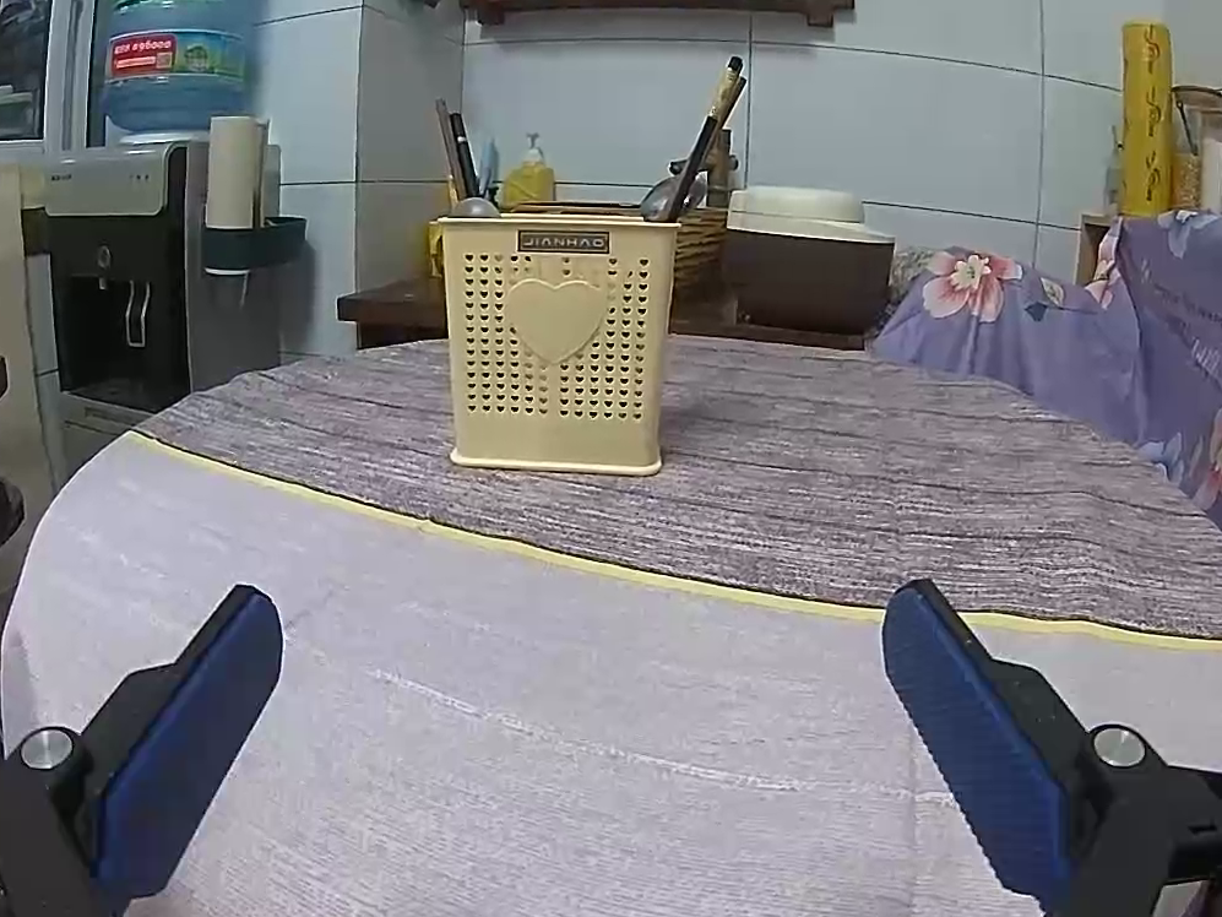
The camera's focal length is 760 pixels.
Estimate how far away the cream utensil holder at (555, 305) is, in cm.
45.8
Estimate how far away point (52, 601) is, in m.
0.274
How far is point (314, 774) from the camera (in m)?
0.206
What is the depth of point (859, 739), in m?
0.223
